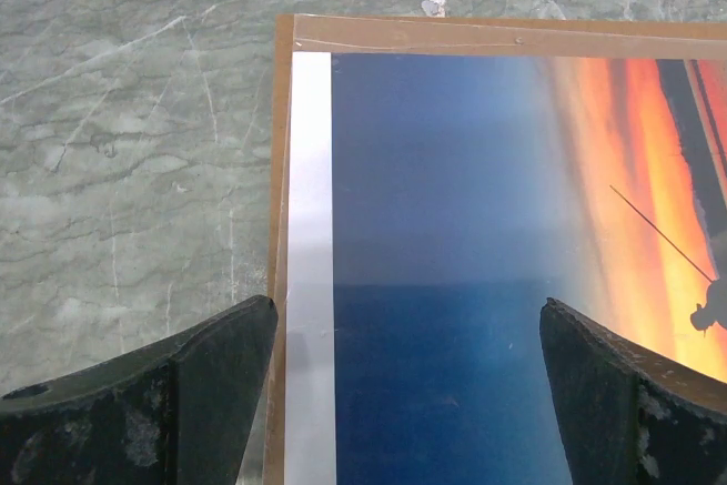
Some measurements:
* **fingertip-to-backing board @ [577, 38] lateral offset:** Right: 78 millimeters
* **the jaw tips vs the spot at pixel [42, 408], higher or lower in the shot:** Higher
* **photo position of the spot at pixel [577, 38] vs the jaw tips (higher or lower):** Higher
